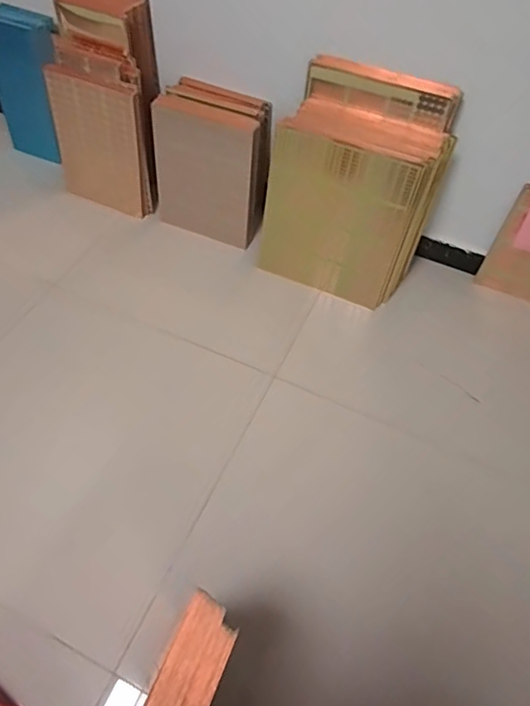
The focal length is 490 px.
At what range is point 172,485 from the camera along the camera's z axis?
1408 millimetres

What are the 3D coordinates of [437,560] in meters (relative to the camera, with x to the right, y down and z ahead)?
(0.472, 0.567, 1.374)

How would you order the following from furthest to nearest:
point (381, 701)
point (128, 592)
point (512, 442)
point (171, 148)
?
point (171, 148) > point (512, 442) > point (128, 592) > point (381, 701)

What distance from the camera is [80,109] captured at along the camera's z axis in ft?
5.378

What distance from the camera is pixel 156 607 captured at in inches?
45.51

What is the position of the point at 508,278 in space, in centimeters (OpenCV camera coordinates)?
(81.2, -24.8, 163.2)

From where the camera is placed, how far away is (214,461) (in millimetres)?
1378

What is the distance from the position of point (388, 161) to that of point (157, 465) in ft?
3.486

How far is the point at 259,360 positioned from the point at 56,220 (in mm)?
998

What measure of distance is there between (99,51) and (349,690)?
1.897 m

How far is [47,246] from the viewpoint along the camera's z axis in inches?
81.61

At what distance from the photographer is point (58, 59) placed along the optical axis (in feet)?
4.988

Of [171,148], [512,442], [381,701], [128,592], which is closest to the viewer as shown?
[381,701]

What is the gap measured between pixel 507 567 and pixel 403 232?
94.1 cm

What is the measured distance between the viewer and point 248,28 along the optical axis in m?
1.848

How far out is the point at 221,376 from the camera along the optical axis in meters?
1.519

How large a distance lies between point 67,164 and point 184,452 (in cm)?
119.7

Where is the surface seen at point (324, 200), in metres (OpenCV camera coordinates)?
(0.183, -0.466, 1.493)

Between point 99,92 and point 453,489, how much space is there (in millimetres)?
1674

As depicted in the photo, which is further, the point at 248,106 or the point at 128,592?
the point at 248,106

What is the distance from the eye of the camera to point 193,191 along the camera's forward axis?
1.728 meters

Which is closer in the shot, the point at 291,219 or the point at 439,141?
the point at 439,141

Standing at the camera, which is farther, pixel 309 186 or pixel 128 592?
pixel 309 186
